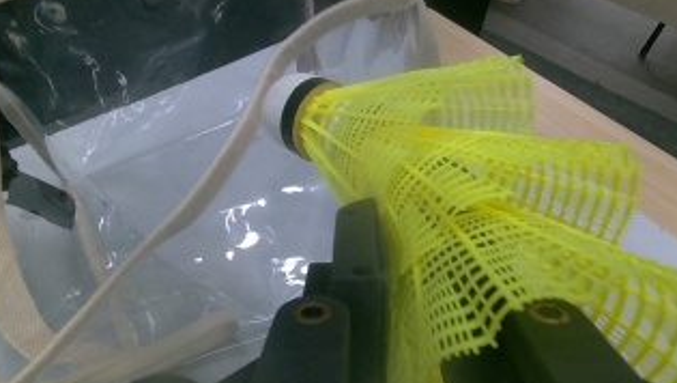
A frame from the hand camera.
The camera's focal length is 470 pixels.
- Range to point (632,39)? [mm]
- 1645 mm
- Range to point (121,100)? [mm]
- 450 mm
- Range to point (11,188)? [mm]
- 279 mm
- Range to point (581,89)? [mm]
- 1517 mm
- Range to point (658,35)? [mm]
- 1580 mm
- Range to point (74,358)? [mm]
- 201 mm
